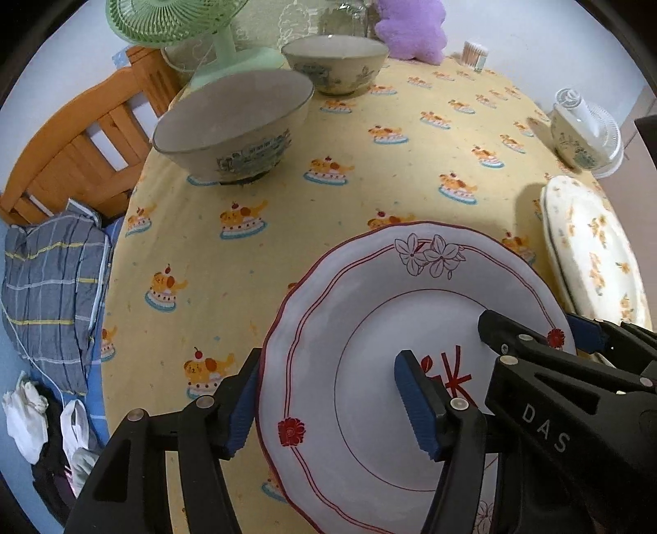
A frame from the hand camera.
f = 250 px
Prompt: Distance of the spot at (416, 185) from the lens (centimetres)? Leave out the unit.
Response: 19.2

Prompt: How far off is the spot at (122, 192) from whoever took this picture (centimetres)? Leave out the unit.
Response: 54.1

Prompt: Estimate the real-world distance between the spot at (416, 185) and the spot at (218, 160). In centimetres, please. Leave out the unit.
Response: 15.5

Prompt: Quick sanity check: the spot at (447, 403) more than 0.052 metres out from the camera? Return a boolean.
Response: true

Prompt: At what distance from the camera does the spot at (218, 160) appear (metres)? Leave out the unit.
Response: 0.131

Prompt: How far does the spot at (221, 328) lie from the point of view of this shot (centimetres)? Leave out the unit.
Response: 15.3

